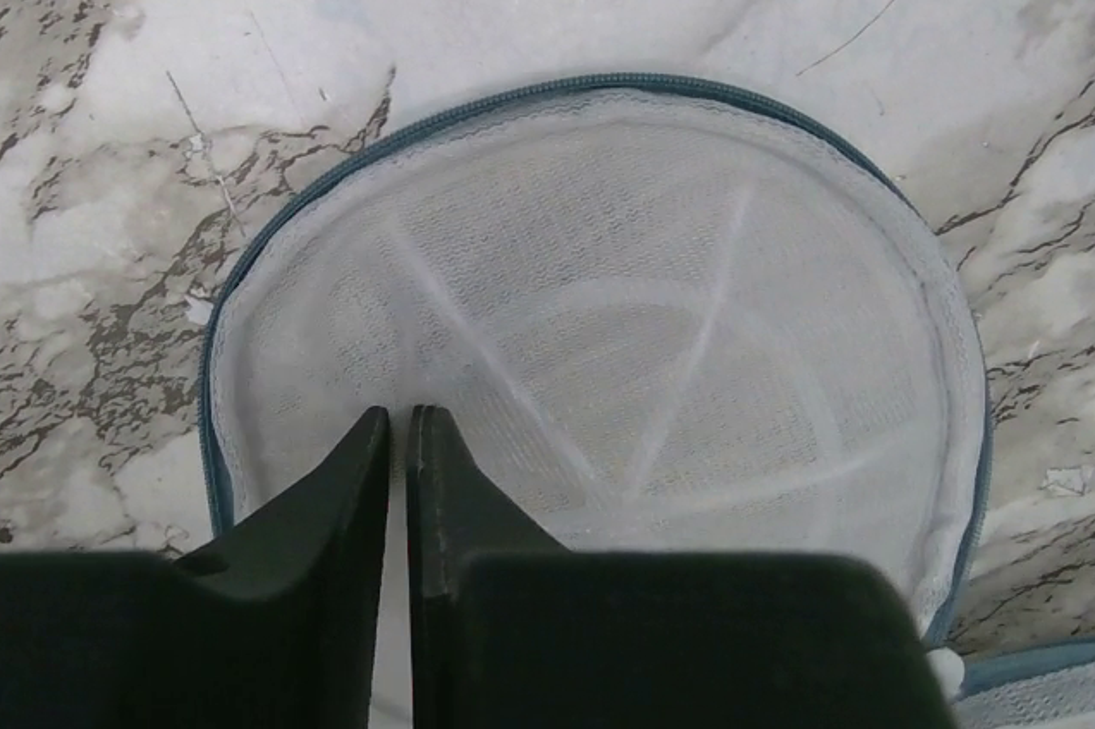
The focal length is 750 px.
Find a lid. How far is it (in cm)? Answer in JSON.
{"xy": [616, 263], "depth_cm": 14.5}
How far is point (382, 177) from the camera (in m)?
0.139
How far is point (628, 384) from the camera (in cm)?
15.2
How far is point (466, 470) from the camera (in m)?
0.107
